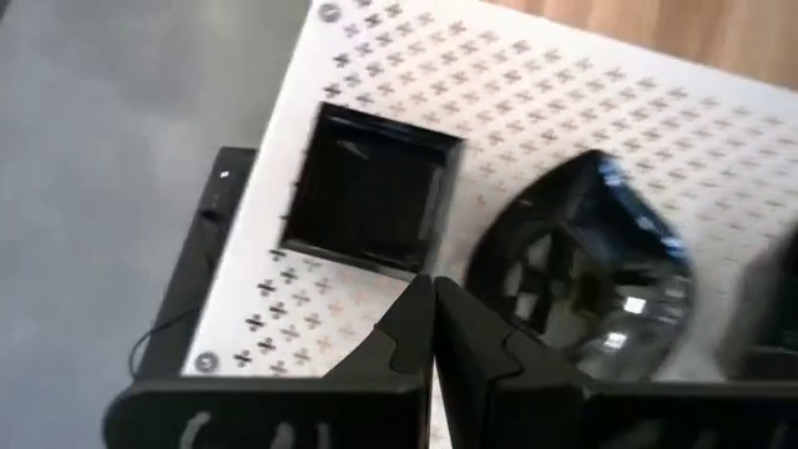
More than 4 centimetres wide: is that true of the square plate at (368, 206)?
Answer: Yes.
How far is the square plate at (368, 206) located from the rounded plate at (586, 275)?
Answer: Looks like 9.0 centimetres.
